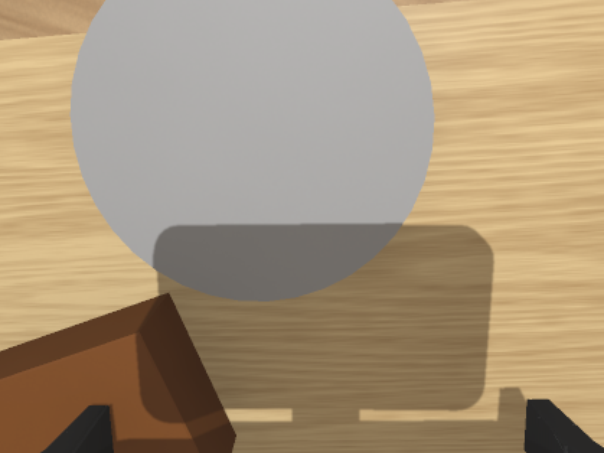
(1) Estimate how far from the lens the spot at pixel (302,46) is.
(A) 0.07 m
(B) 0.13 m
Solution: B
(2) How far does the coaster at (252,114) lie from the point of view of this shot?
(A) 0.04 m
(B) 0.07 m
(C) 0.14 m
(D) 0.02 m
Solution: C
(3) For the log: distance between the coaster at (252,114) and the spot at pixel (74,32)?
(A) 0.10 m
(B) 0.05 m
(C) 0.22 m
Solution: B
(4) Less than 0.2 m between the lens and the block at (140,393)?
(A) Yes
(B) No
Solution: A
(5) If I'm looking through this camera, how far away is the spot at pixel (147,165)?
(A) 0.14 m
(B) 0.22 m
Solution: A
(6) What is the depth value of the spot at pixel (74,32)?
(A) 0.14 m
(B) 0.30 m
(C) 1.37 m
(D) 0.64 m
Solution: A
